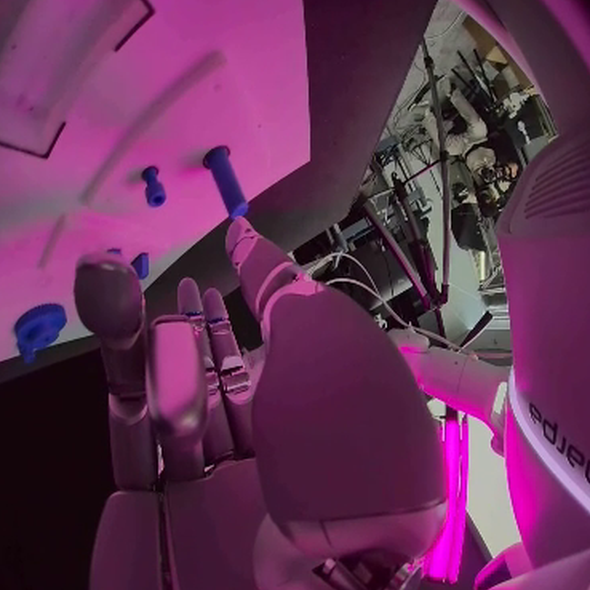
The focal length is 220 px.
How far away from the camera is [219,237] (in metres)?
0.306

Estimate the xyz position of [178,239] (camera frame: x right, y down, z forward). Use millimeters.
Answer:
(-132, -55, 223)

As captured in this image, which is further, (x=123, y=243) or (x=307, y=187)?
(x=307, y=187)

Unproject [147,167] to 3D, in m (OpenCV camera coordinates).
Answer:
(-0.094, -0.071, 0.114)

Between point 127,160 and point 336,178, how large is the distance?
31.5 centimetres

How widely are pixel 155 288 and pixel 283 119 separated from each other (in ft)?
0.944

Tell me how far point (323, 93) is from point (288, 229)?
1.017 ft

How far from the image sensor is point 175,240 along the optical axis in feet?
0.729

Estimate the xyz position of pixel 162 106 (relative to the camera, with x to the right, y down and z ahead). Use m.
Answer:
(-0.069, -0.086, 0.088)

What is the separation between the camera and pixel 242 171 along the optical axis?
7.57 inches

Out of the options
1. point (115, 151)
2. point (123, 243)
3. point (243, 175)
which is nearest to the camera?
point (115, 151)

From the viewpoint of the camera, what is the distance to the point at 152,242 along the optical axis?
190mm

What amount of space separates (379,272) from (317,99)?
141.0cm

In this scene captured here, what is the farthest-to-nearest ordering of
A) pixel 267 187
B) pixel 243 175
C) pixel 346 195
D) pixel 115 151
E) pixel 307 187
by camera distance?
pixel 346 195 > pixel 307 187 > pixel 267 187 > pixel 243 175 > pixel 115 151

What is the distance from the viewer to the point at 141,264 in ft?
0.609

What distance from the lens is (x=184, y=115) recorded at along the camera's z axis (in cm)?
10.3

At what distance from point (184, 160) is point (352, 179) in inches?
13.23

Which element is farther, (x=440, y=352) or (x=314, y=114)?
(x=440, y=352)

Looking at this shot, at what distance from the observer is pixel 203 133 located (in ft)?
0.407

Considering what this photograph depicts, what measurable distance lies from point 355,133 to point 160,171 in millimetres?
226

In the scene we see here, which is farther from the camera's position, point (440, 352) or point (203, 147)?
point (440, 352)

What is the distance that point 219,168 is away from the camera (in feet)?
0.462

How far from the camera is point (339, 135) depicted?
0.232 m
